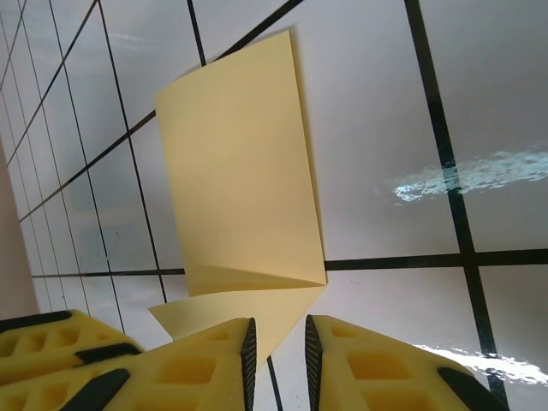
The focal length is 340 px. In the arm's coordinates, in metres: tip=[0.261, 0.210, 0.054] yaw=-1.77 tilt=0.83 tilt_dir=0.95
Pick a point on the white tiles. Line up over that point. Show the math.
White tiles: pixel (479, 170)
Spot straight below the gripper: (364, 288)
Offset right in the image ≈ 0.035 m
Offset up in the image ≈ 0.044 m
Image right, in the arm's axes = (cos(yaw), sin(yaw)) = (cos(-1.77), sin(-1.77)) = (-0.198, -0.980)
Image up, in the arm's axes = (-sin(yaw), cos(yaw)) = (0.980, -0.198)
Move = offset right * image right + offset up * image up = 0.035 * (-0.198, -0.980) + 0.044 * (0.980, -0.198) = (0.036, -0.043) m
Goal = tip + move = (0.261, 0.210) + (0.036, -0.043) = (0.297, 0.167) m
Length of the move = sqrt(0.036^2 + (-0.043)^2) = 0.056 m
Lined up to begin with (within 0.02 m)? 0.056 >= 0.02, so no
